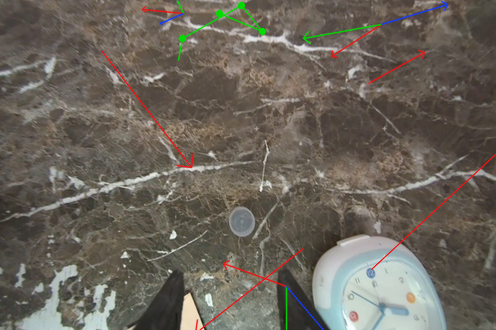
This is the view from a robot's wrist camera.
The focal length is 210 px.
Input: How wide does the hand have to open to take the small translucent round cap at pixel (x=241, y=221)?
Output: Approximately 28 millimetres.
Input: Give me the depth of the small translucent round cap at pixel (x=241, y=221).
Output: Approximately 226 millimetres.
